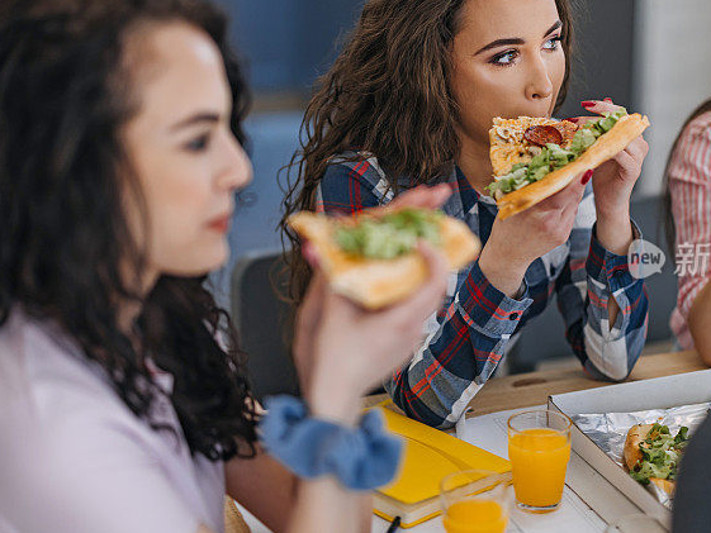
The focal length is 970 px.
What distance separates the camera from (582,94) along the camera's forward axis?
3.76 m

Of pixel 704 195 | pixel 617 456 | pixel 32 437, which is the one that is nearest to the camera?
pixel 32 437

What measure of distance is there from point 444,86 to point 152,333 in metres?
0.81

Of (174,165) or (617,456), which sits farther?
(617,456)

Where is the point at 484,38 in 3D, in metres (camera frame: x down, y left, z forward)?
(-0.41, -0.23, 1.73)

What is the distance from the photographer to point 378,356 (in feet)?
3.37

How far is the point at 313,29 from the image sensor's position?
22.8 feet

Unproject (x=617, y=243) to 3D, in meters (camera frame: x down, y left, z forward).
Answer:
(-0.04, -0.47, 1.74)

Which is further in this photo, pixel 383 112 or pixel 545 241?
pixel 383 112

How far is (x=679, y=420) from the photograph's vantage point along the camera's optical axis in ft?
4.88

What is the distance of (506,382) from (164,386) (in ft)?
2.48

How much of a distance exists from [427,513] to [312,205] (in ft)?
2.44

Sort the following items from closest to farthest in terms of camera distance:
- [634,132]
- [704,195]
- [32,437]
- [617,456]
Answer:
[32,437]
[617,456]
[634,132]
[704,195]

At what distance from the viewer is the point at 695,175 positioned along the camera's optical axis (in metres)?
2.03

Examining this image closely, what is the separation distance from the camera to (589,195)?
1.96 m

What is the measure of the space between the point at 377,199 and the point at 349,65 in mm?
298

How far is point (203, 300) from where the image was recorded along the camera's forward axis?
4.41 feet

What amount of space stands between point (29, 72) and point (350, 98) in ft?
3.26

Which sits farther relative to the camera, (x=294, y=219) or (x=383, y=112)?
(x=383, y=112)

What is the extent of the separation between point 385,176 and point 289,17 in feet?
18.1

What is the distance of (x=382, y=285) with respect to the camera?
101cm

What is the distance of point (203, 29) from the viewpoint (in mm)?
1117

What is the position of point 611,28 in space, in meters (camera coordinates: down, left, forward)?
(-1.03, -1.11, 4.18)
